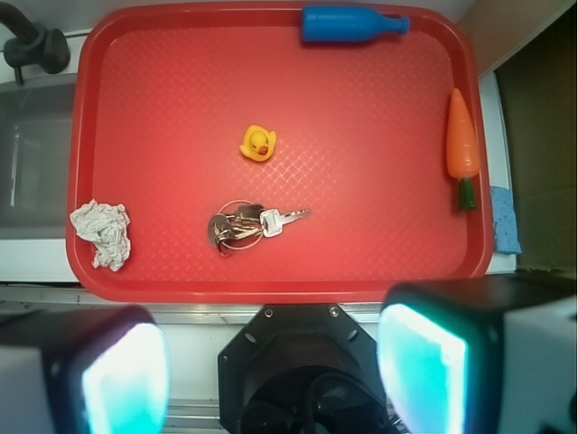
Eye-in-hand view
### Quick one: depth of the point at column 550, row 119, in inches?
9.7 in

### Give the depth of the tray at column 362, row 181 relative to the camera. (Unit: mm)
293 mm

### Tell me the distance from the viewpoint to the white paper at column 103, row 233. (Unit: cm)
26.3 cm

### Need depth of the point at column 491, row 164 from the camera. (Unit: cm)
29.8 cm

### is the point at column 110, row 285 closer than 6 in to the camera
nope

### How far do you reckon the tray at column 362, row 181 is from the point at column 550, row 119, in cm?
18.2 cm

